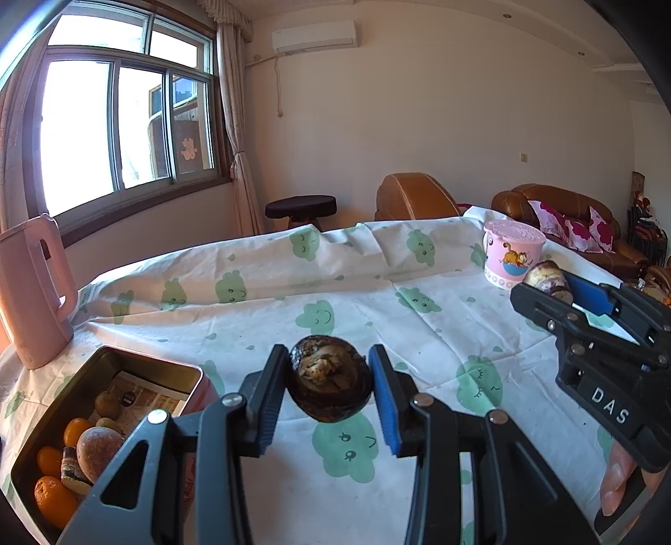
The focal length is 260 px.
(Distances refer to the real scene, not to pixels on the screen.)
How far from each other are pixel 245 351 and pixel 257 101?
8.587 ft

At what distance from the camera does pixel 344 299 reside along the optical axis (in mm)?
316

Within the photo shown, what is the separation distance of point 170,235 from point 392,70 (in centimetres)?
233.4

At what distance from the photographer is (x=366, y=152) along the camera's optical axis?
2114mm

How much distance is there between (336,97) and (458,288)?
235.0cm

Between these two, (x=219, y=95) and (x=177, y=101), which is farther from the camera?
(x=219, y=95)

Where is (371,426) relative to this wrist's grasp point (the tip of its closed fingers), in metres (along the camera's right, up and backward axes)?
(0.031, -0.065, -0.033)

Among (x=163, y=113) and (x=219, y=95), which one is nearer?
(x=163, y=113)

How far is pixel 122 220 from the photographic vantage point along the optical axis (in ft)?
3.216

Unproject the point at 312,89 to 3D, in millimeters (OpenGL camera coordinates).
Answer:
(-146, 1839, -1874)

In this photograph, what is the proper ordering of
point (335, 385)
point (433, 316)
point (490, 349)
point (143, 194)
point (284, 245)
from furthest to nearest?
point (143, 194), point (284, 245), point (433, 316), point (490, 349), point (335, 385)

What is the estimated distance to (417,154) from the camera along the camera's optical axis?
205.5 centimetres

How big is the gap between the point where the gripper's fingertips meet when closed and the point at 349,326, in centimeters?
14.1

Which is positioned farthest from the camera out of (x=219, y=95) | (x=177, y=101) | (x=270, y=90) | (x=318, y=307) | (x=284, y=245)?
(x=270, y=90)

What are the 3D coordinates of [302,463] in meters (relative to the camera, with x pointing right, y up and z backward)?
(-0.017, -0.117, -0.140)

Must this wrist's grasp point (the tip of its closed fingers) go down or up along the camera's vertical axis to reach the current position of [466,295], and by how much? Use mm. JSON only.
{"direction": "up", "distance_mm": 23}

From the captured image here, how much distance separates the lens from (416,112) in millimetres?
1863

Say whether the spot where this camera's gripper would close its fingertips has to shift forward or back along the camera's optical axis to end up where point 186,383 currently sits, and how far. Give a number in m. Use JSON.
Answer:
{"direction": "forward", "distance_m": 0.048}

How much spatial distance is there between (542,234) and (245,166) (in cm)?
226.8

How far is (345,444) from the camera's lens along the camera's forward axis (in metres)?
0.152

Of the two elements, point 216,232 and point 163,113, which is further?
point 216,232

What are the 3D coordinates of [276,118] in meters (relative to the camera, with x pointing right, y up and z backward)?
(-0.499, 1.611, -2.035)

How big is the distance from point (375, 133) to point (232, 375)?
7.845 ft

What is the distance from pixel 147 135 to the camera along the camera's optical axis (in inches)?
45.00

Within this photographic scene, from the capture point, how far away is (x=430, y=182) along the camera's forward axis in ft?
4.108

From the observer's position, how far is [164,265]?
1.103 feet

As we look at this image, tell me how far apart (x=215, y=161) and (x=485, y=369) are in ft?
7.616
